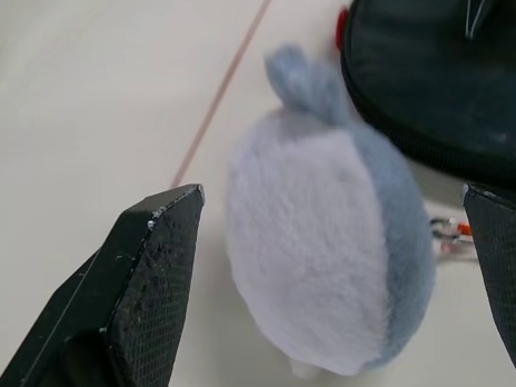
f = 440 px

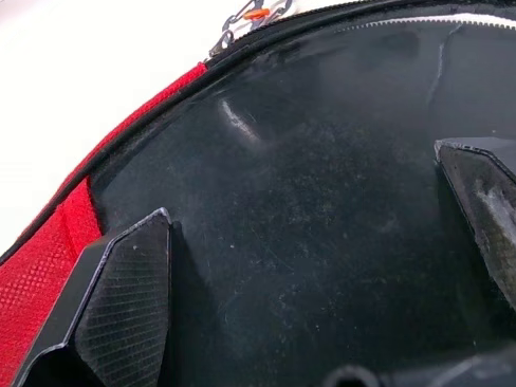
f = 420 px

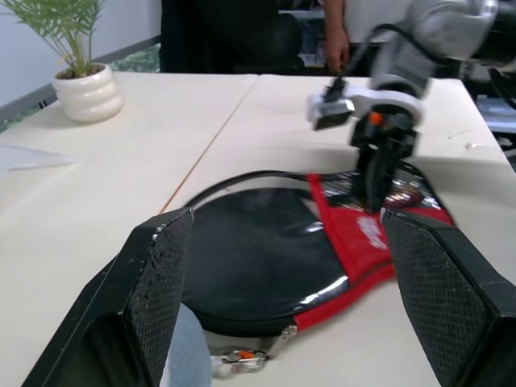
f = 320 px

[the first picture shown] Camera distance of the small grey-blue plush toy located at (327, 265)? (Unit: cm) 11.5
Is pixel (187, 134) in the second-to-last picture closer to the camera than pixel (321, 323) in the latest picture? Yes.
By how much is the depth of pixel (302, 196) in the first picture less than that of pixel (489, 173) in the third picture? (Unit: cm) 25.7
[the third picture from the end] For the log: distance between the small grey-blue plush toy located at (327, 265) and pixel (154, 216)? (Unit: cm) 5.5
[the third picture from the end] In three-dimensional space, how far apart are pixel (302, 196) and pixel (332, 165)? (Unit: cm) 1.1
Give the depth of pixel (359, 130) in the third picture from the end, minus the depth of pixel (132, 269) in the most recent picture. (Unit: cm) 5.8
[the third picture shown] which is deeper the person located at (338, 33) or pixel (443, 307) person located at (338, 33)
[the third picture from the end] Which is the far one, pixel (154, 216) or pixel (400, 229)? pixel (400, 229)
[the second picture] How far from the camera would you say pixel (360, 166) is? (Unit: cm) 10.6
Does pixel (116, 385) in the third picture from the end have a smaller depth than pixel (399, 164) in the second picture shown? Yes.
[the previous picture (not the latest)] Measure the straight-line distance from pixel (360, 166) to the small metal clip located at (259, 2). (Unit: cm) 9.2
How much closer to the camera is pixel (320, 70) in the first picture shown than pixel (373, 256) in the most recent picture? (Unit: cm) 13.3
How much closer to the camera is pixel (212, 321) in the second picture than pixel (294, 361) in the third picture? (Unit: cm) 12.7
